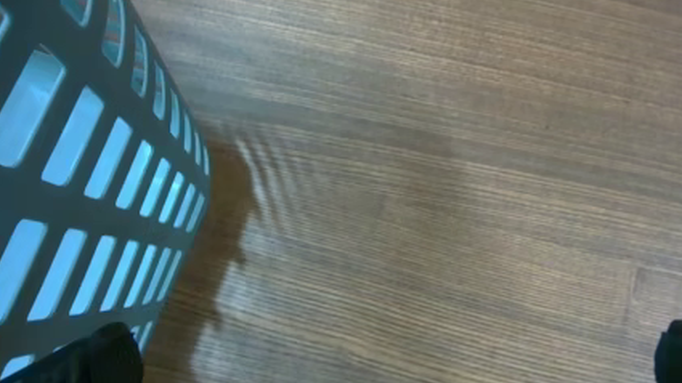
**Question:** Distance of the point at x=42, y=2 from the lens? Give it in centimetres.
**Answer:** 11.8 cm.

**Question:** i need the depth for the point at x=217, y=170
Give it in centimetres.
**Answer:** 34.0 cm.

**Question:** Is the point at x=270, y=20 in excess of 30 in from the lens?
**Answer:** No.

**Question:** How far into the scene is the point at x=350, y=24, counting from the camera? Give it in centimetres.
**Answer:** 35.6 cm.

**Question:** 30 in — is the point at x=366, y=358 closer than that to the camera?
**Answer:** Yes.

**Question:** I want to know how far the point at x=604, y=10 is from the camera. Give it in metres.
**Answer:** 0.348 m.

